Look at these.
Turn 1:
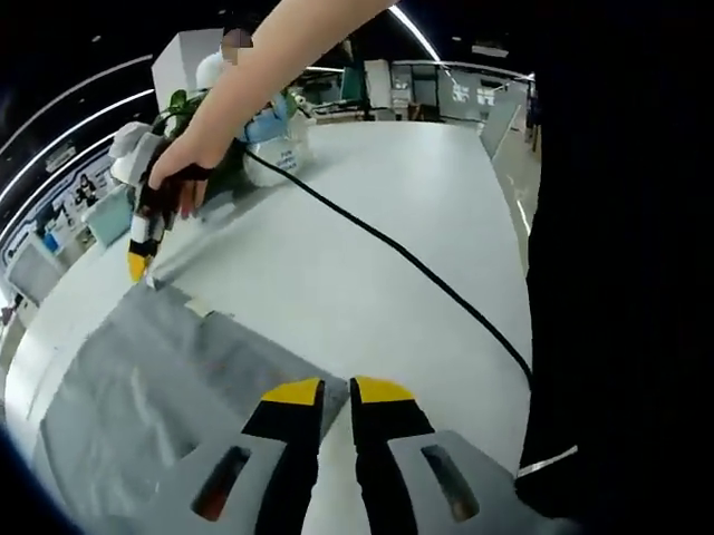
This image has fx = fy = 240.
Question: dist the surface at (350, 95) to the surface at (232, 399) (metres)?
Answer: About 1.708 meters, straight-line.

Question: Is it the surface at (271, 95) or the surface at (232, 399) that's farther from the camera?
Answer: My answer is the surface at (271, 95).

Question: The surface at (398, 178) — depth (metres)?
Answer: Somewhere near 0.381 meters.

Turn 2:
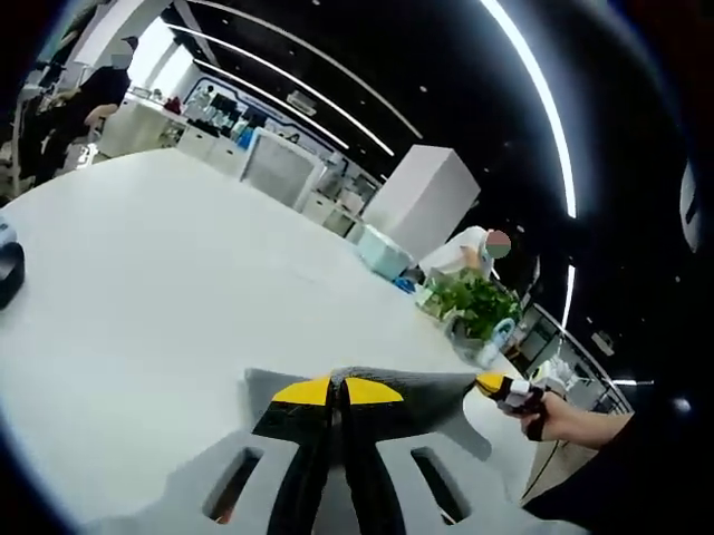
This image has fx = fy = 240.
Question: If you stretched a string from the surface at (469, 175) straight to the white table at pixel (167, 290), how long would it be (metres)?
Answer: 4.231 meters or so.

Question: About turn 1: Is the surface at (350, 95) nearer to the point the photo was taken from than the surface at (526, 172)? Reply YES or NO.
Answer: YES

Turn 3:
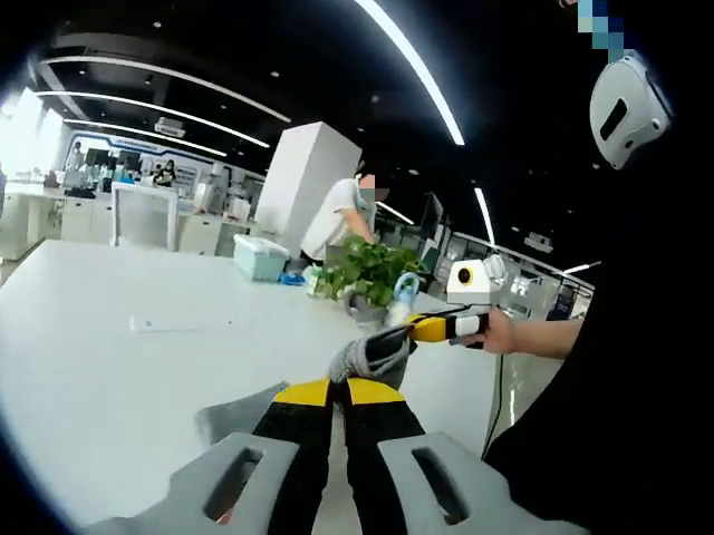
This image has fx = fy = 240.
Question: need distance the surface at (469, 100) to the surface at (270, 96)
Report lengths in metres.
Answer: Just about 2.795 meters.

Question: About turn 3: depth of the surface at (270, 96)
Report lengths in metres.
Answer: Approximately 2.762 meters.

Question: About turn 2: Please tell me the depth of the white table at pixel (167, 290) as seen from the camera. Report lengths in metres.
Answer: Roughly 0.198 meters.

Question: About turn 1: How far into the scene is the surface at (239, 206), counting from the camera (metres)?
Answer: I'd say 0.379 meters.

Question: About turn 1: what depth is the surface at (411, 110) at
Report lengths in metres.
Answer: About 4.939 meters from the camera.

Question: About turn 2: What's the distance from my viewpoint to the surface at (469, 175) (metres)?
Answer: Roughly 3.372 meters.

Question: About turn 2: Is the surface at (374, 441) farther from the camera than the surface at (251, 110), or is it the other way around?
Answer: Farther: the surface at (251, 110)

